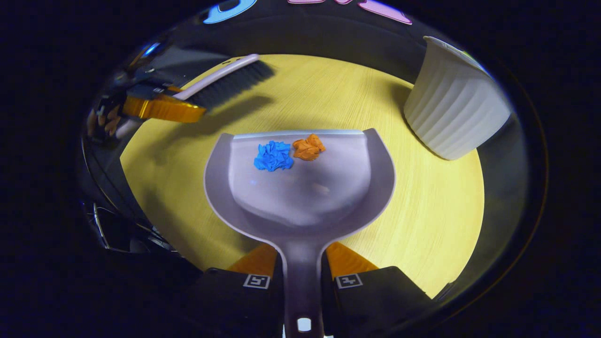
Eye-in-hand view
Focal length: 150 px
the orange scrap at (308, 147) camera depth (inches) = 6
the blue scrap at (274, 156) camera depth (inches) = 6
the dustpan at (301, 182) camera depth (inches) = 6
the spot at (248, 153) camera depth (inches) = 7
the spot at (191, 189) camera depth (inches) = 7
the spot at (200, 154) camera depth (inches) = 8
